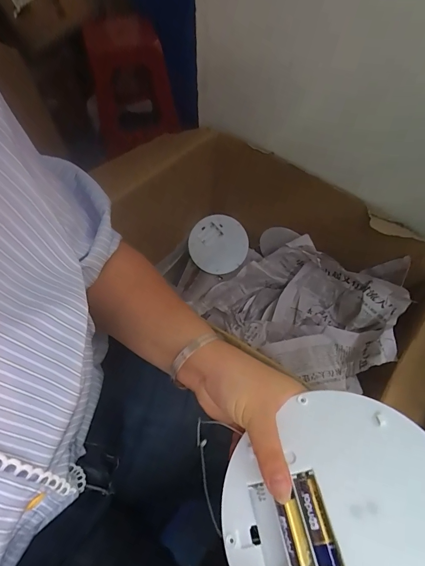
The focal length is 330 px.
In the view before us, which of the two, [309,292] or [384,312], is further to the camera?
[309,292]

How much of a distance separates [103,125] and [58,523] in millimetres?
1534

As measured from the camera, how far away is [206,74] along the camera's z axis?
2.044 ft

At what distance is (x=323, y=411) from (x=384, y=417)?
40 millimetres

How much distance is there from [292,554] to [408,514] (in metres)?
0.075

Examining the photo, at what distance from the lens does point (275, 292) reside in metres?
0.716

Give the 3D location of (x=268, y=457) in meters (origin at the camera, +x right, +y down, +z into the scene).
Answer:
(0.037, 0.116, 0.220)

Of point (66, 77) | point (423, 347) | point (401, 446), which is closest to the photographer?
point (401, 446)

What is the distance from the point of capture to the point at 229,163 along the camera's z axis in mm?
733

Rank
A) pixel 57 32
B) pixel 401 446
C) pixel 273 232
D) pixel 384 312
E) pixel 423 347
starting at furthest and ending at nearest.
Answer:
pixel 57 32 > pixel 273 232 > pixel 384 312 > pixel 423 347 > pixel 401 446

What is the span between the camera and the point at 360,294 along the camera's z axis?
1.921 feet

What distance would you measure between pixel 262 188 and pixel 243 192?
2.27 inches

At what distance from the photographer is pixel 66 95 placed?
4.767 ft

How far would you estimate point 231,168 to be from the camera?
2.436 ft

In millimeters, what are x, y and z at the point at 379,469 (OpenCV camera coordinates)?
(109, 122, 217)

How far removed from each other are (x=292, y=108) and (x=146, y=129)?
1.174 m

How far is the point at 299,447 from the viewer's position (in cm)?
23.6

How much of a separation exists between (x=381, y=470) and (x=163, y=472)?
0.287 metres

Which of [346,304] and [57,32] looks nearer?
[346,304]

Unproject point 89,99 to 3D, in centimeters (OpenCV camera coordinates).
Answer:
(-53.2, -79.2, 142.8)

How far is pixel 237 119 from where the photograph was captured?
25.46 inches

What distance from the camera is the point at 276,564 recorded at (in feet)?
0.691

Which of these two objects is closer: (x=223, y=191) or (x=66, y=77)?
(x=223, y=191)
